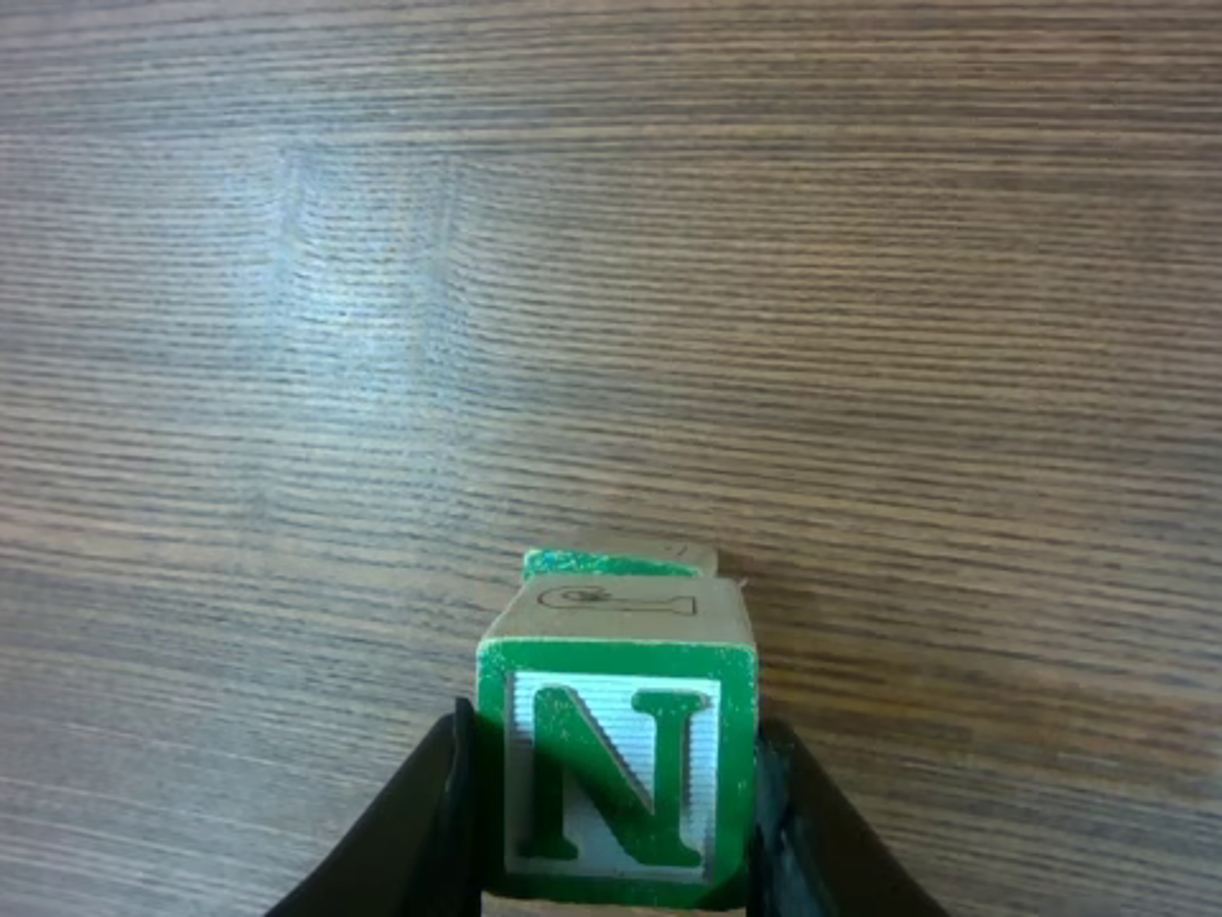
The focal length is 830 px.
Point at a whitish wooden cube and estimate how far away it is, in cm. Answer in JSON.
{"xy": [617, 653], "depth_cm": 9.0}
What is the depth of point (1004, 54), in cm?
15.5
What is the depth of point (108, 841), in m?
0.191
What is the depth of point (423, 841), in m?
0.066
